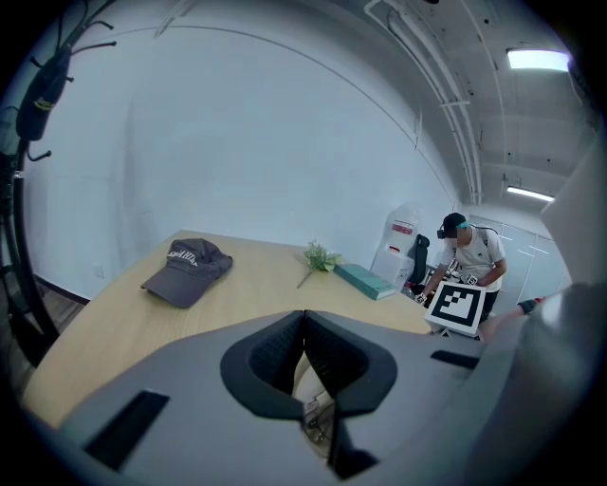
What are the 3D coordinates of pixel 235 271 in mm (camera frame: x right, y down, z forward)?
(-230, 102, 454)

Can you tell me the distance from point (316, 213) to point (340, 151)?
55.0cm

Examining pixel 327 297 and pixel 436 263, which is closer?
pixel 327 297

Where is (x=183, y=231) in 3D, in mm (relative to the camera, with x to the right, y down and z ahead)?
(-710, -58, 704)

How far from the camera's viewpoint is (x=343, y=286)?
562mm

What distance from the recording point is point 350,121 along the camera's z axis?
989mm

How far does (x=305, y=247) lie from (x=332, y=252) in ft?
1.41

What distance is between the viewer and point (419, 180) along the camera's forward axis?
1.65 metres

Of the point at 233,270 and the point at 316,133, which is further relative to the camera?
the point at 316,133

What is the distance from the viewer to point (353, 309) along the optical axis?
0.40 meters

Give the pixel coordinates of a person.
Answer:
[464, 261]

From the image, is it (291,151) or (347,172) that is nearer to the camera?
(291,151)

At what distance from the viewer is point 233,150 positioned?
72.9 cm

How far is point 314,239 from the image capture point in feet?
3.72

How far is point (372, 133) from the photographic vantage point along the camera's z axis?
110.9 centimetres

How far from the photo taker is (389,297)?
1.818ft

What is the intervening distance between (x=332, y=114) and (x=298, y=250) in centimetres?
109.5

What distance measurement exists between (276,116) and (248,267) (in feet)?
3.13
